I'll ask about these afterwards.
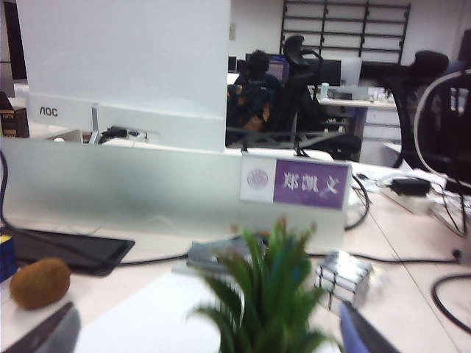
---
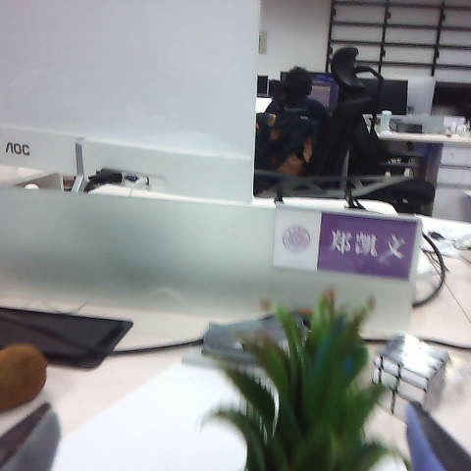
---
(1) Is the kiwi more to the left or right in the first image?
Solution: left
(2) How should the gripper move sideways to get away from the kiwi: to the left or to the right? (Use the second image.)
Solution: right
